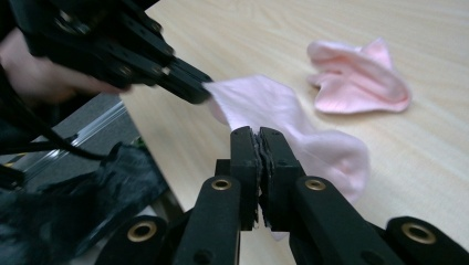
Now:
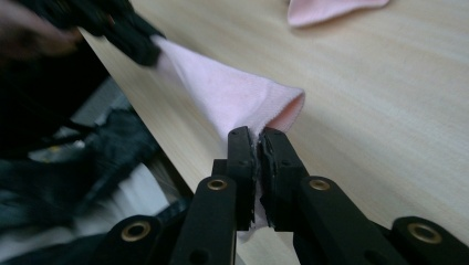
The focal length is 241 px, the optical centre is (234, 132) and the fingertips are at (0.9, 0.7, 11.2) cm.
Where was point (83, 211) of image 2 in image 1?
[82, 253]
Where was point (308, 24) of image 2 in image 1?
[333, 113]
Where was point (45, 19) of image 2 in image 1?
[105, 82]
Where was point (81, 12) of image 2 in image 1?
[140, 70]
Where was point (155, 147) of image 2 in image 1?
[163, 189]
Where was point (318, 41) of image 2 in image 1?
[340, 128]
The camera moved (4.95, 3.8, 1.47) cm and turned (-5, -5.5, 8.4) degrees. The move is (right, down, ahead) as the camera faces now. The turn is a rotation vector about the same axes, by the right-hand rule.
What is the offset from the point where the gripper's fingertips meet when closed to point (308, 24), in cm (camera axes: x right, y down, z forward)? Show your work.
Same point in image 1: (333, 113)
Lens distortion: small
With the camera's turn undone = (333, 113) rotated by (5, 5.5, -8.4) degrees = (357, 73)
Shift in x = 357 - 308 = 49 px
Pixels from centre = 357 - 234 = 123 px
Depth = (focal length * move right - pixels from centre * move ahead) / shift = (241 * 4.95 - 123 * 1.47) / 49 = (1192.95 - 180.81) / 49 = 1012.14 / 49 = 20.7 cm
Right of the camera = (x - centre x) * depth / focal length = (308 - 234) * 20.7 / 241 = 6.4 cm
Down from the camera = (y - centre y) * depth / focal length = (24 - 132) * 20.7 / 241 = -9.3 cm
From the fingertips = (right, down, depth) - fingertips = (6.4, -9.3, 20.7) - (0.9, 0.7, 11.2) = (5.5, -10.0, 9.5) cm
Between the fingers? no
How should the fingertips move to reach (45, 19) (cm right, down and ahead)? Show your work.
Same point in image 1: (105, 82)
Lens distortion: small
With the camera's turn undone = (105, 82) rotated by (5, 5.5, -8.4) degrees = (124, 80)
Shift in x = 124 - 45 = 79 px
Pixels from centre = 124 - 234 = -110 px
Depth = (focal length * move right - pixels from centre * move ahead) / shift = (241 * 4.95 - (-110) * 1.47) / 79 = (1192.95 - (-161.7)) / 79 = 1354.65 / 79 = 17.1 cm
Right of the camera = (x - centre x) * depth / focal length = (45 - 234) * 17.1 / 241 = -13.4 cm
Down from the camera = (y - centre y) * depth / focal length = (19 - 132) * 17.1 / 241 = -8.0 cm
From the fingertips = (right, down, depth) - fingertips = (-13.4, -8.0, 17.1) - (0.9, 0.7, 11.2) = (-14.3, -8.7, 5.9) cm
Between the fingers? no
